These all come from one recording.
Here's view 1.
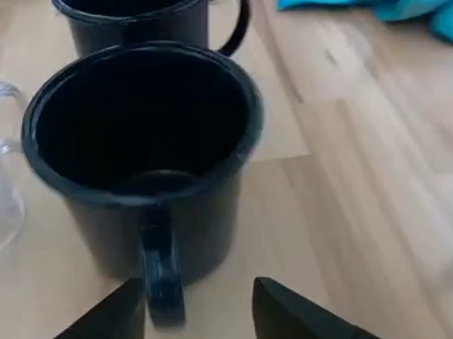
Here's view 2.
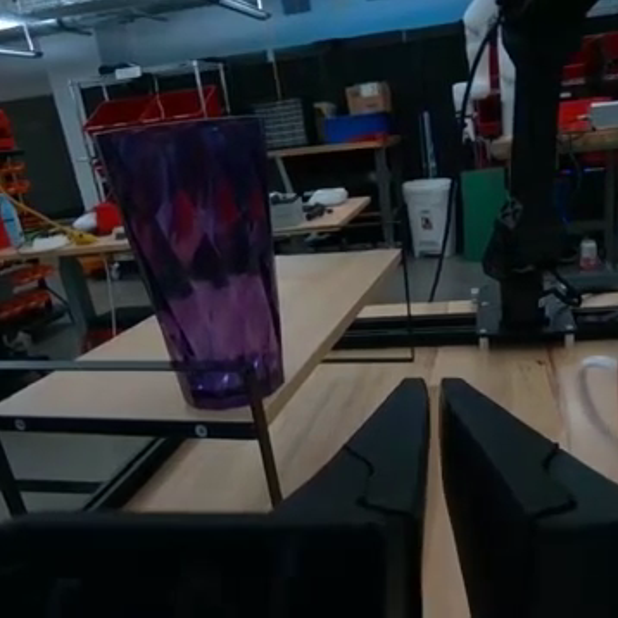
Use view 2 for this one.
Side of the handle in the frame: right.
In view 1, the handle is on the left.
